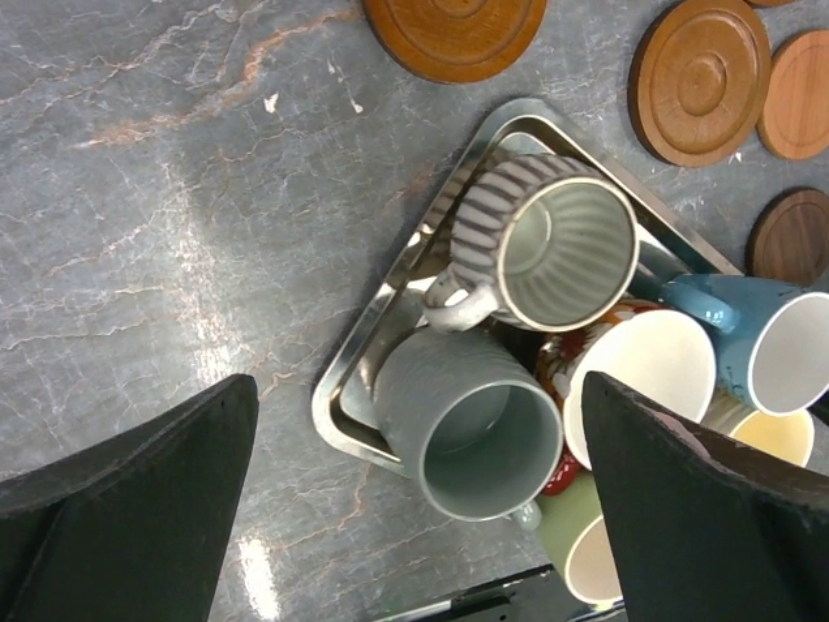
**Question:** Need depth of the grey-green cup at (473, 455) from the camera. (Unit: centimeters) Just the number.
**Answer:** 37.6

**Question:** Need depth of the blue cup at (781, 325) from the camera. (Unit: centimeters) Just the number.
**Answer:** 34.6

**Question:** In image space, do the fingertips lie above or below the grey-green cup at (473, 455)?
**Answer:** above

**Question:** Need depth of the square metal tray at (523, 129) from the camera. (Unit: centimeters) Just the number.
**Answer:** 35.4

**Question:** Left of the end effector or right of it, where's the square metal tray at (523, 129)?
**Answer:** right

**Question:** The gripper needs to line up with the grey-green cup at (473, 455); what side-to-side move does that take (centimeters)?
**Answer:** right by 3.6

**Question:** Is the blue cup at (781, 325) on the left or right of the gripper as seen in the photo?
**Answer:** right

